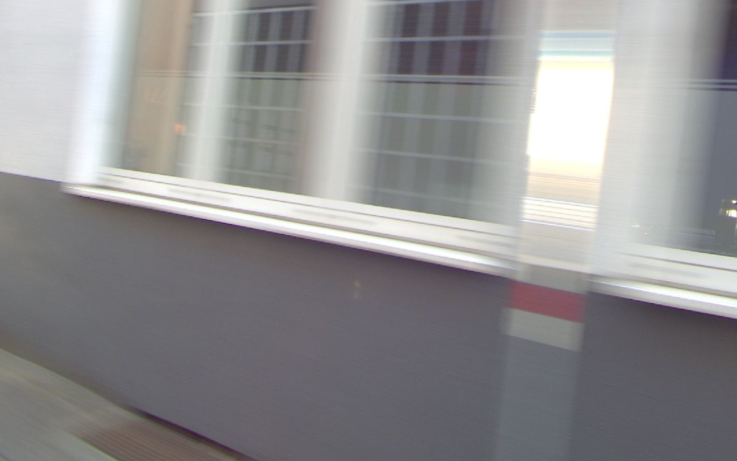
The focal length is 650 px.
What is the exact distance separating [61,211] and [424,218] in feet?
8.11

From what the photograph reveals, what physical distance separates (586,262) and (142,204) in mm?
2562

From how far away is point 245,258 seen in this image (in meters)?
3.29

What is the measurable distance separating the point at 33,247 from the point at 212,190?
1462 millimetres

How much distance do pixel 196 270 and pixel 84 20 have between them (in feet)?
5.94

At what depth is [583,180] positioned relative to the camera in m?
2.43

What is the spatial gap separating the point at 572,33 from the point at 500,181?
2.17 feet

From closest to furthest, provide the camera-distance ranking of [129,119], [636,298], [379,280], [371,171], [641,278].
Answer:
1. [636,298]
2. [641,278]
3. [379,280]
4. [371,171]
5. [129,119]

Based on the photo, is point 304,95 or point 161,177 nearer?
point 161,177

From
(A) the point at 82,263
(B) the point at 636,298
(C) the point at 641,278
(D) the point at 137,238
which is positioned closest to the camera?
(B) the point at 636,298

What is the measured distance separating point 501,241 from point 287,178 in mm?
9365

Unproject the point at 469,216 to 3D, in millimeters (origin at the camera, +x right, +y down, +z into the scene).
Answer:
(452, -65, 2899)

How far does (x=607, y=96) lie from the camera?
239 centimetres

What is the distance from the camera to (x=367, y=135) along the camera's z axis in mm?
3114

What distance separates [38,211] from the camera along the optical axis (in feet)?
13.9

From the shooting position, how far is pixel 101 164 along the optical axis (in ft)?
13.7

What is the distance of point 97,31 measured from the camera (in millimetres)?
4046

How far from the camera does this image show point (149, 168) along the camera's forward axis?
401 cm

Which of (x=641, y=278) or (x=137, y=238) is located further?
(x=137, y=238)

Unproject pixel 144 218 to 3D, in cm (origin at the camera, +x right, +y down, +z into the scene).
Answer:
(-127, -7, 370)

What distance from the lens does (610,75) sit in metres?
2.37

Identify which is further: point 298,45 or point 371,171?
point 298,45

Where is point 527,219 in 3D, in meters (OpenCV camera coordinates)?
(0.62, -0.04, 2.53)
